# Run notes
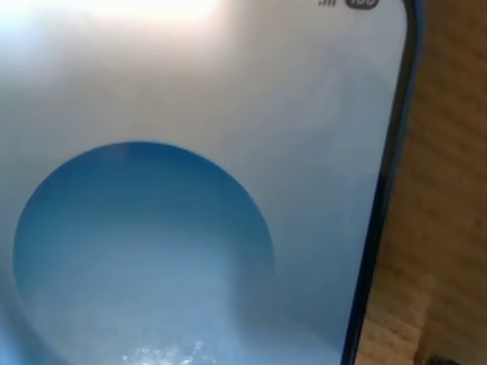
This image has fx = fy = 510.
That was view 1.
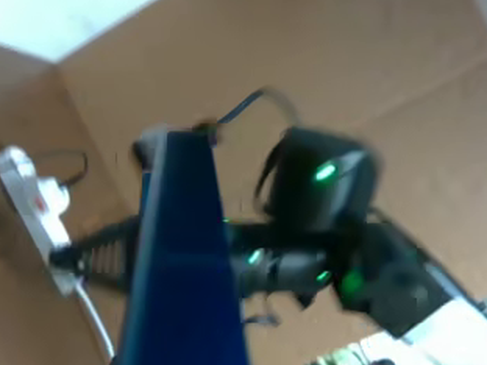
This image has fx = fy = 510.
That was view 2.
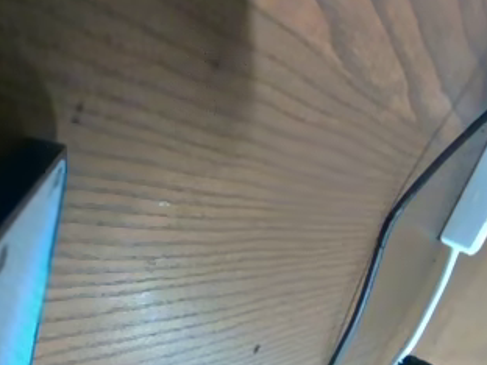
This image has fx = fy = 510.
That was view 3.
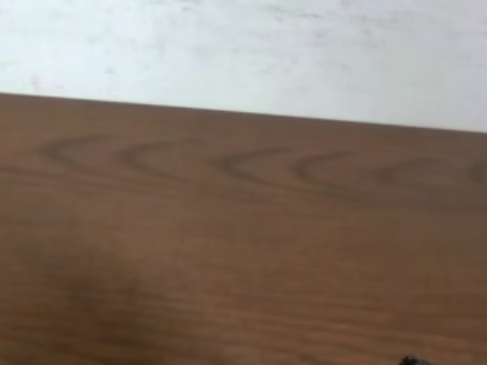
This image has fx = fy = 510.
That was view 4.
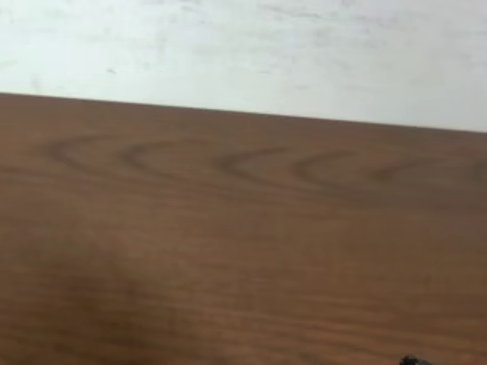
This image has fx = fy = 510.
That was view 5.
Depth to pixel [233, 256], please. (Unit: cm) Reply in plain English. It's about 49.9cm away.
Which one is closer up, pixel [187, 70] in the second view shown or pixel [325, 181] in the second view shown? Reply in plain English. Pixel [325, 181] in the second view shown is the nearer one.
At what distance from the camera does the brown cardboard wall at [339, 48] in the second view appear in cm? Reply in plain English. It's about 99.6cm away.
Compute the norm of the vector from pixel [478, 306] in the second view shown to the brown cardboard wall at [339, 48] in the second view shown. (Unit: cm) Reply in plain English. 66.4cm
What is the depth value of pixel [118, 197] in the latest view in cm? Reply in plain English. Estimated at 51.7cm.
